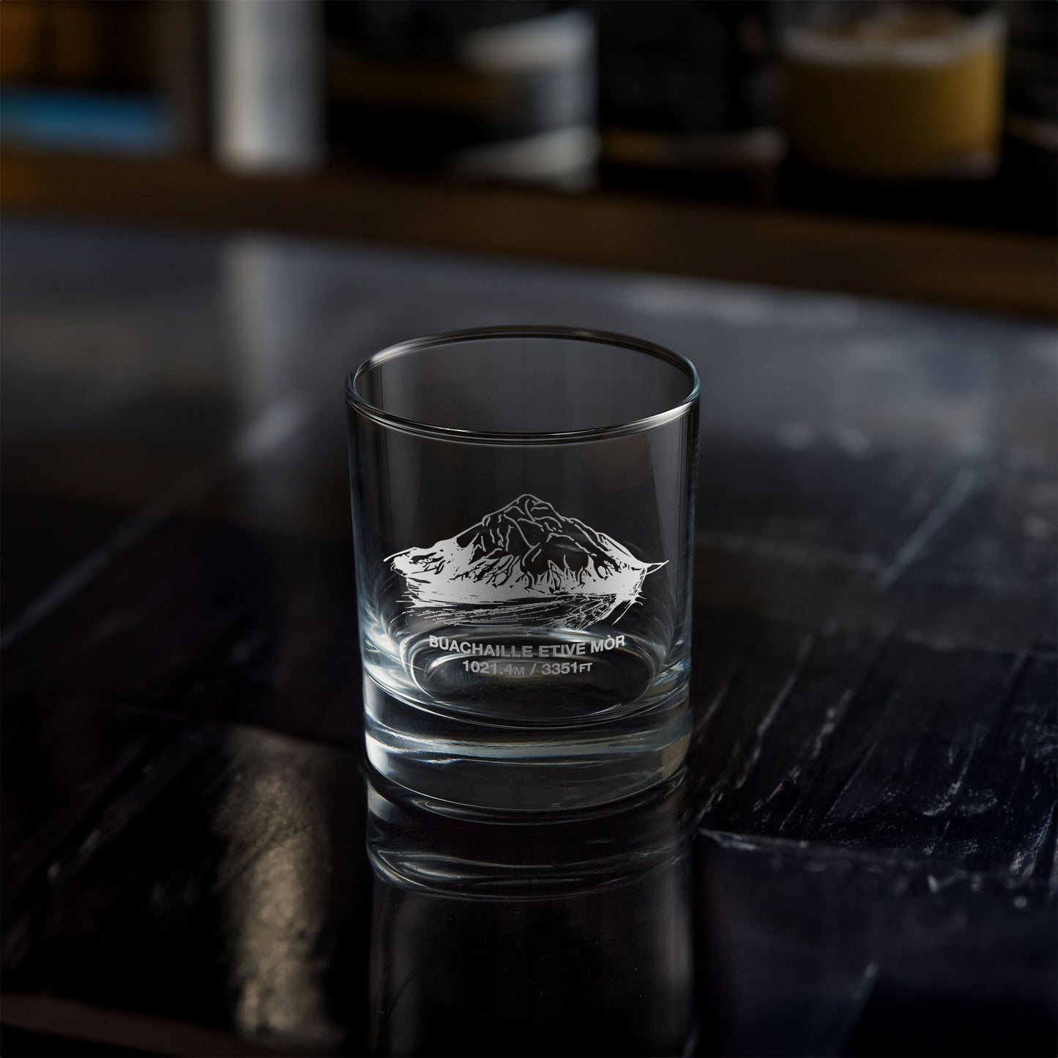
Question: What's the distance from my viewpoint to the glass rim?
1: 214 centimeters 2: 107 centimeters 3: 54 centimeters 4: 27 centimeters
Answer: 3

Question: Which one is farther, camera-wise: point column 968, row 561 or point column 405, row 627?
1: point column 405, row 627 2: point column 968, row 561
Answer: 2

Question: Distance, the glass rim at column 523, row 437 to the clear glass tumbler at column 523, row 564?
1: 3 centimeters 2: 21 centimeters 3: 11 centimeters 4: 6 centimeters
Answer: 1

Question: Can you tell how far the clear glass tumbler is from the camera?
1: 55 centimeters 2: 119 centimeters 3: 37 centimeters 4: 81 centimeters
Answer: 1

